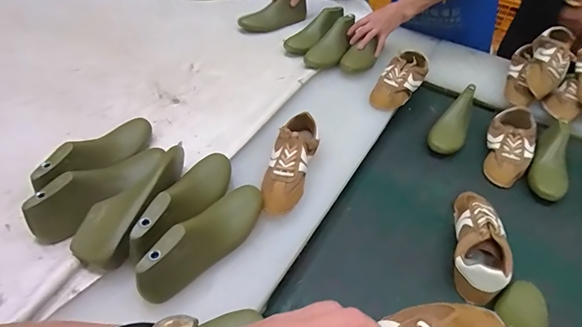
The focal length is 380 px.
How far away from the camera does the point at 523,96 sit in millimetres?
1006

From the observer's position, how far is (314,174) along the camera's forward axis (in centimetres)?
74.6

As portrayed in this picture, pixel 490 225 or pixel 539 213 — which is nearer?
pixel 490 225

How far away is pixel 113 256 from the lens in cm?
58.5

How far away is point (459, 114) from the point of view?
3.084ft

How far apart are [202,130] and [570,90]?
0.952 m

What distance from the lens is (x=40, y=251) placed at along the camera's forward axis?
2.000 ft

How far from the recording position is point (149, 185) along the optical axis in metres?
0.629

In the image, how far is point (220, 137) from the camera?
83.3cm

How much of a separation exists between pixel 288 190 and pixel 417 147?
40.8 centimetres

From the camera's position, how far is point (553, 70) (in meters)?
0.986

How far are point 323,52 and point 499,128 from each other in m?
0.498

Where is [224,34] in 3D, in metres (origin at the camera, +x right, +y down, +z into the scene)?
(-0.218, -0.420, 1.232)

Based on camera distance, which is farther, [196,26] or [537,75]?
[196,26]

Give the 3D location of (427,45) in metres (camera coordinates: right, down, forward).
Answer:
(0.439, -0.381, 1.221)

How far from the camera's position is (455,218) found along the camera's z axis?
76.7 centimetres

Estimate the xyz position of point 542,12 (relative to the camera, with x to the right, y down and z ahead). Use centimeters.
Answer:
(111.2, -66.7, 167.4)

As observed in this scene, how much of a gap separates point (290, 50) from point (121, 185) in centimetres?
61.8

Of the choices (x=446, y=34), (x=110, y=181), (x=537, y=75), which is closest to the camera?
(x=110, y=181)

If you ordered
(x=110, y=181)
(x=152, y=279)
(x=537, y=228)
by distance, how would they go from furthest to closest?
(x=537, y=228) → (x=110, y=181) → (x=152, y=279)

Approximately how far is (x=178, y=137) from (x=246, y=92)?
0.224 m

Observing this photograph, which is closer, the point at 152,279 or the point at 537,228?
the point at 152,279

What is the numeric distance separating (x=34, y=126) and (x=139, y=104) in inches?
8.62
